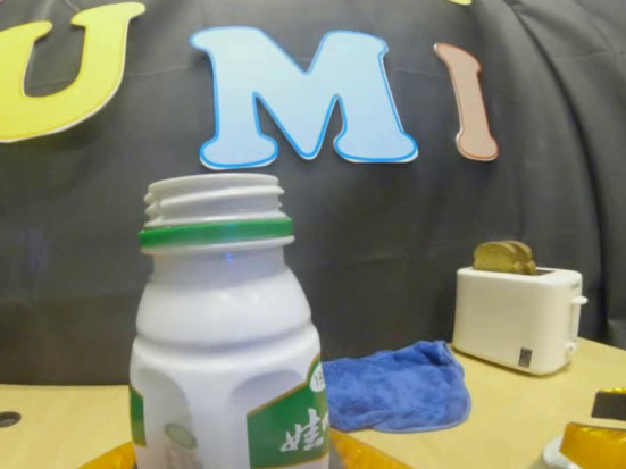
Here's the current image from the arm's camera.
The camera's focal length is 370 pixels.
Input: From where this photo was taken, how far away is point (497, 384)?
Output: The depth is 0.490 m.
Input: Which of point (412, 269) or point (267, 284) is the shorter distance from the camera?
Output: Point (267, 284).
Input: What distance is there between point (469, 321) and point (267, 284)?
Output: That's roughly 0.669 m.
Input: which is deeper point (249, 190) or point (308, 124)
Output: Point (308, 124) is further.
Input: What distance is point (358, 107) from the camera at?
Output: Roughly 0.645 m.
Input: Depth estimate for point (469, 321), please.
Output: It's about 0.646 m away.
